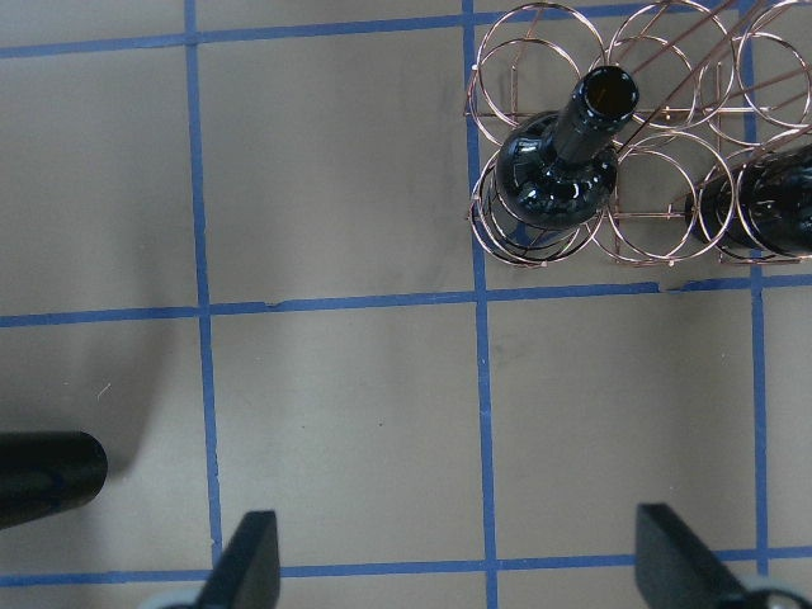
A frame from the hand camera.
Prompt: Which way is the basket located at 661,189 from the fingertips, left or right, and how far?
Response: 204 millimeters to the right

Prompt: Is the basket located at 661,189 still farther away than 200 millimeters along the line the tool tip is pointing? (Y/N)
Response: Y

